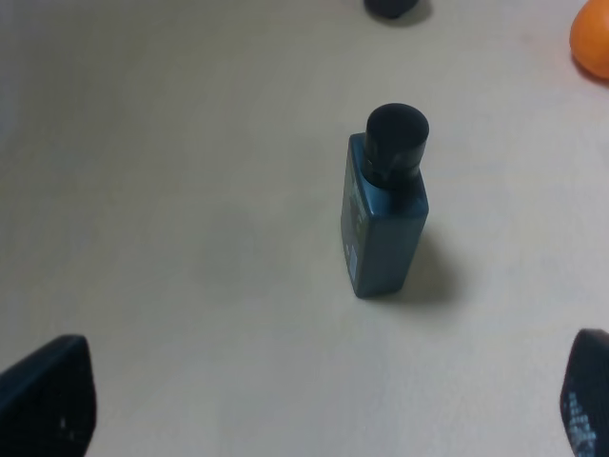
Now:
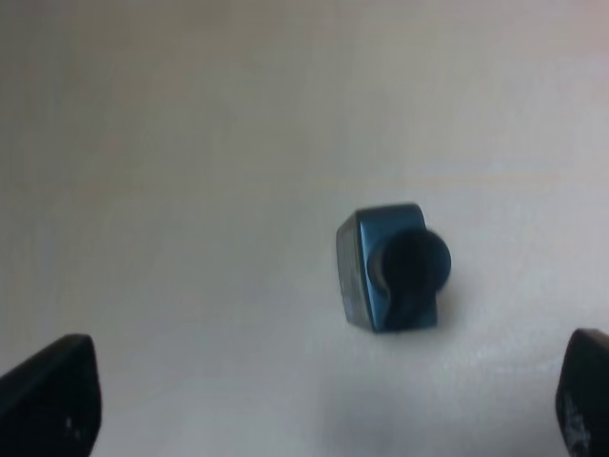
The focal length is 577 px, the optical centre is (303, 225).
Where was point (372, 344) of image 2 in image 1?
[382, 316]
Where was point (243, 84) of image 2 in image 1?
[258, 116]
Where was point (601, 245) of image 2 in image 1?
[597, 228]
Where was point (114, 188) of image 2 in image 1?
[143, 191]
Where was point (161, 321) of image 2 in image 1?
[175, 297]
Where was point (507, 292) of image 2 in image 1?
[512, 269]
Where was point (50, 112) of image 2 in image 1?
[96, 139]
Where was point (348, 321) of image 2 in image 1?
[356, 287]
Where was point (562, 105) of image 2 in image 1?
[536, 124]
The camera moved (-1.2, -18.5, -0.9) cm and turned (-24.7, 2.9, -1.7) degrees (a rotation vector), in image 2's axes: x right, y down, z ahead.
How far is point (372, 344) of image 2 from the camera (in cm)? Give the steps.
Match in image 1: (382, 316)
Lens distortion: small
With the camera's turn undone = (382, 316) rotated by (24.7, -2.9, 1.7) degrees = (355, 65)
Disparity in y = 65 - 344 = -279 px
Pixels from centre = 65 - 225 = -160 px
Depth = (focal length * move down - pixels from centre * move ahead) / disparity = (577 * (-18.5) - (-160) * (-0.9)) / (-279) = (-10674.5 - 144) / (-279) = -10818.5 / (-279) = 38.8 cm
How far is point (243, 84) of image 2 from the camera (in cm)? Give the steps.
Match in image 1: (258, 116)
Lens distortion: small
With the camera's turn undone = (258, 116) rotated by (24.7, -2.9, 1.7) degrees = (224, -189)
Disparity in y = -189 - 84 = -273 px
Pixels from centre = -189 - 225 = -414 px
Depth = (focal length * move down - pixels from centre * move ahead) / disparity = (577 * (-18.5) - (-414) * (-0.9)) / (-273) = (-10674.5 - 372.6) / (-273) = -11047.1 / (-273) = 40.5 cm
